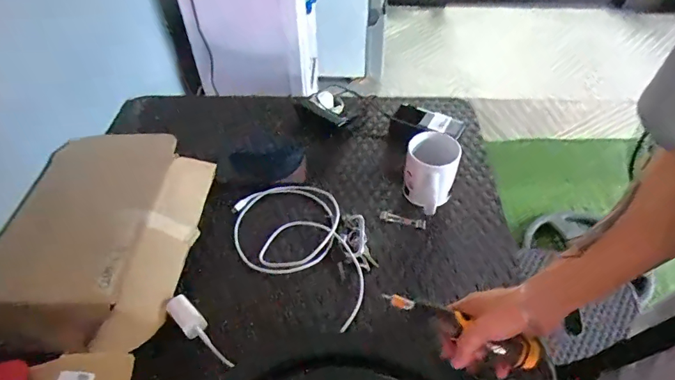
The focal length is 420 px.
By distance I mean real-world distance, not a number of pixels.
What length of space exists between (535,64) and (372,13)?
2.843ft

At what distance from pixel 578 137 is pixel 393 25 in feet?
2.87

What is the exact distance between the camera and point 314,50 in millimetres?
1255

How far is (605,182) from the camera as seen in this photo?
5.302 feet

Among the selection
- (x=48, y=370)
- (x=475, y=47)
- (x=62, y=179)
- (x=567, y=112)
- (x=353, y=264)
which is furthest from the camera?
(x=475, y=47)

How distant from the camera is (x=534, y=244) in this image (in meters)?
1.44

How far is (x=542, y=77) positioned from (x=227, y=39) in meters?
1.40

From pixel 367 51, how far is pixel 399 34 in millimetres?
322

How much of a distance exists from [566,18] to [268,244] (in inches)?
74.21

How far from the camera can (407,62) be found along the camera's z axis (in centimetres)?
179.7

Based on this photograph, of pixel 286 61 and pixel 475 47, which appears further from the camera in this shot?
pixel 475 47

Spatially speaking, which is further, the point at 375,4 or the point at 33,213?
the point at 375,4

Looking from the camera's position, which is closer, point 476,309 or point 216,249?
point 476,309

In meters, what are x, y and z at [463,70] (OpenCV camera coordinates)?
(0.554, -0.526, 1.866)

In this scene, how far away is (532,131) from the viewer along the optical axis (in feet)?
5.53

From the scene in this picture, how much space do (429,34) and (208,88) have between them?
1067mm

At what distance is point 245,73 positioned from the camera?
1.36 m

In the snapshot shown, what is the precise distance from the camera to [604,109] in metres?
1.64

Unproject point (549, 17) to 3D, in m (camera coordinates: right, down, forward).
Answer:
(0.954, -0.776, 1.913)

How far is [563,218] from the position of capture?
1.46 metres

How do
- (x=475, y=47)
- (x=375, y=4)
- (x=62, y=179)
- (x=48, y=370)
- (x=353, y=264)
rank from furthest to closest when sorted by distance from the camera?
(x=475, y=47) → (x=375, y=4) → (x=62, y=179) → (x=353, y=264) → (x=48, y=370)

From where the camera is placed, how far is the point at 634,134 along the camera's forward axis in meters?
1.63

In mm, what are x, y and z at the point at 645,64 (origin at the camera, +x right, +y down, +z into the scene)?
(1371, -555, 1888)
